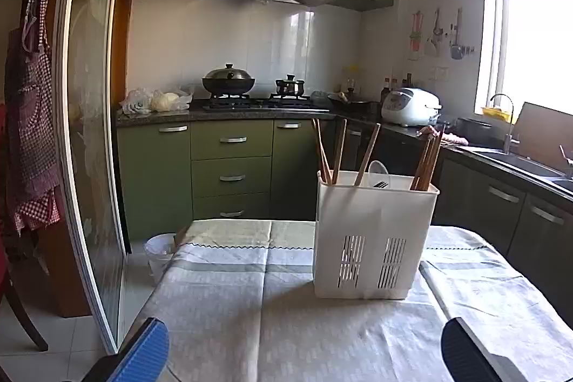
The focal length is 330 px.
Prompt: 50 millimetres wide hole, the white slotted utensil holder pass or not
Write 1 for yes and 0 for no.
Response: 0

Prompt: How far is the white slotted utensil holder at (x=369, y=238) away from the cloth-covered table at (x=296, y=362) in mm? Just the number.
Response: 165

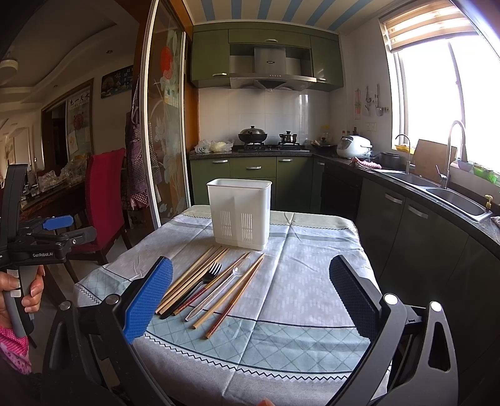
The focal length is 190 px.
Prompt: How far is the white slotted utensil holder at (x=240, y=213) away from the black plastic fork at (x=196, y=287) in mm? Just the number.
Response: 186

